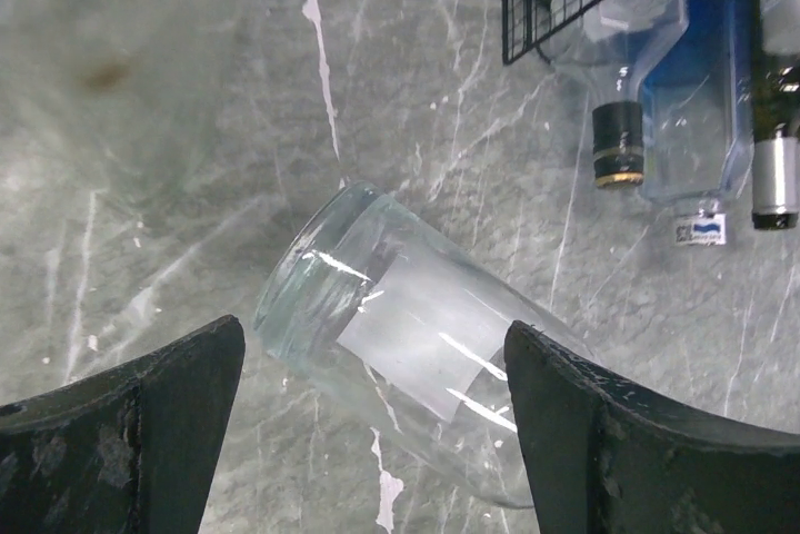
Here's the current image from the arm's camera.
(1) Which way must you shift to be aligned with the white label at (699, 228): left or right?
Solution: right
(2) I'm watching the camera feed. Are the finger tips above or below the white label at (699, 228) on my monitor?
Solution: below
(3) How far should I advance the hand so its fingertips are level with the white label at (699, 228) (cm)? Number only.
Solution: 14.4
